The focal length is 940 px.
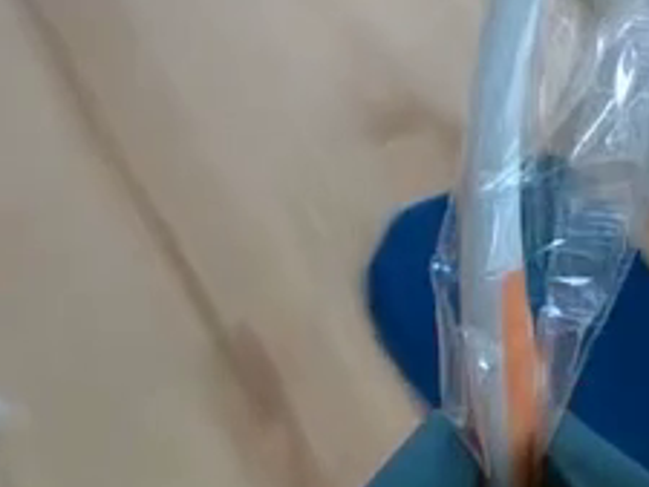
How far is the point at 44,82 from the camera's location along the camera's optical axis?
1.073ft

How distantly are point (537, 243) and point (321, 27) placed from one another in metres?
0.275

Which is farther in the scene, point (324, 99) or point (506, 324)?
point (324, 99)

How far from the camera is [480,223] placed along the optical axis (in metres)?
0.103

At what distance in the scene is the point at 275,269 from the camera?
297mm

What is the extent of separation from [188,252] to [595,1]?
0.210 meters

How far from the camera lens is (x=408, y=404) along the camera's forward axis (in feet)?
0.904

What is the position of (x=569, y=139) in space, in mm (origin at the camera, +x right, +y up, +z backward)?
(27, 11, -101)

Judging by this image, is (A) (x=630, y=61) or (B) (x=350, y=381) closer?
(A) (x=630, y=61)

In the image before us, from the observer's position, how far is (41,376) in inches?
10.47

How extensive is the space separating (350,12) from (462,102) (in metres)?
0.058

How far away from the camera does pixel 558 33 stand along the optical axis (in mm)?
102

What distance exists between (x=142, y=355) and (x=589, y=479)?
0.677 feet

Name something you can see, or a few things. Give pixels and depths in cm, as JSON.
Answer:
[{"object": "toothbrush", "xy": [503, 214], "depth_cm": 10.2}]

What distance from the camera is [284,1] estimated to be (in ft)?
1.208

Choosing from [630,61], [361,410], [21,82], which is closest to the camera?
[630,61]

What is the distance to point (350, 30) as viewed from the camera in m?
0.364

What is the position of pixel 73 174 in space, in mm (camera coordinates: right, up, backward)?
(-77, 21, -307)
